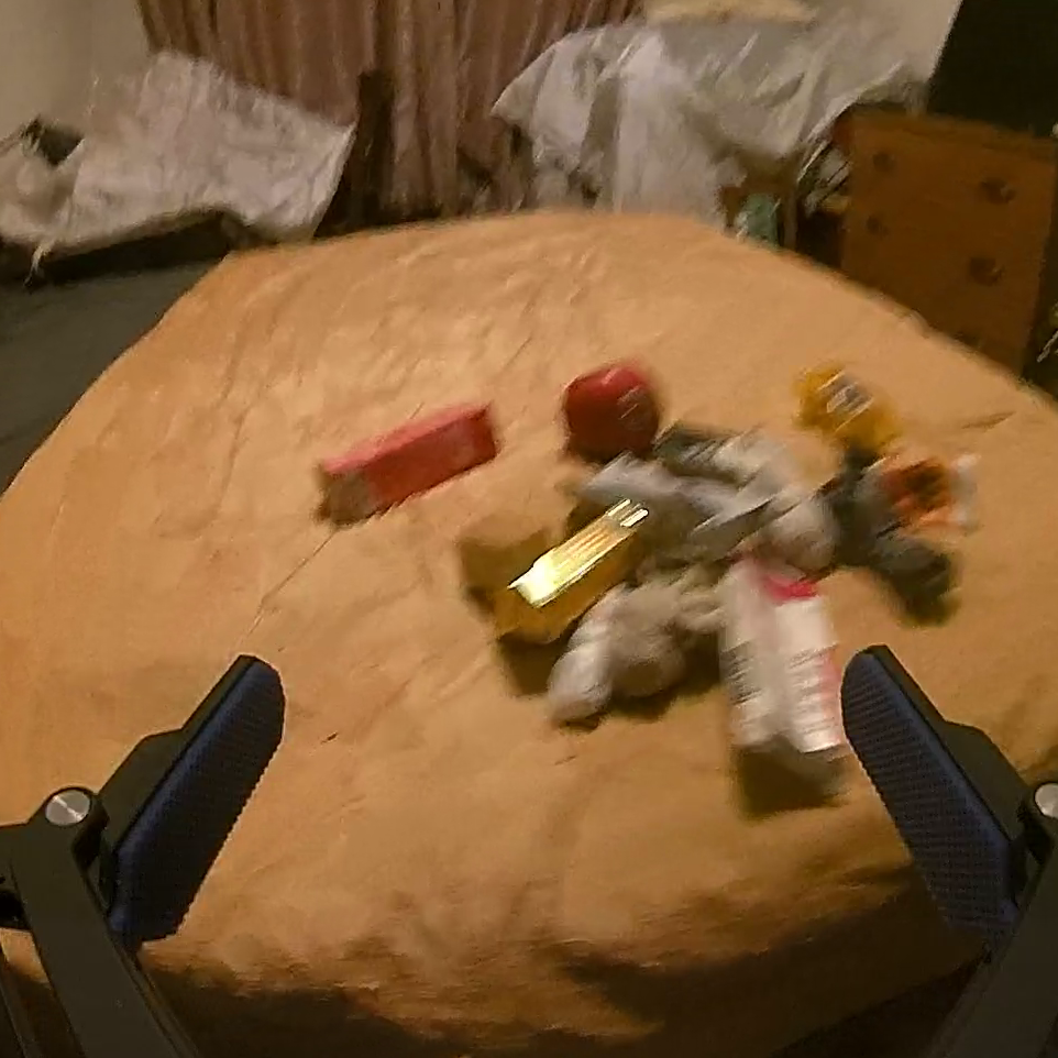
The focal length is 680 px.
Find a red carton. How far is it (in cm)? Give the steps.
Location: (440, 447)
Opposite edges: (323, 498), (491, 424)
Apparent size = sqrt((491 - 323)^2 + (498 - 424)^2) = 184 px
True size: about 13.2 cm
Distance = focal length * true size / apparent size = 680 * 13.2 / 184 = 48.8 cm
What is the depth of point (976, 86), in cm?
137.3
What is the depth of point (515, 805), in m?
0.262
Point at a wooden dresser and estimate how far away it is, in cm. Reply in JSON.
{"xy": [972, 223], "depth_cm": 126.0}
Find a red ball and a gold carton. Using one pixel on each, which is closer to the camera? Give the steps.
Red ball: at (612, 407), depth: about 47.2 cm
Gold carton: at (599, 555), depth: about 35.3 cm
Depths: 35.3 < 47.2
Closer to the camera: gold carton
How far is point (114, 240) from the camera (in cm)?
135.5
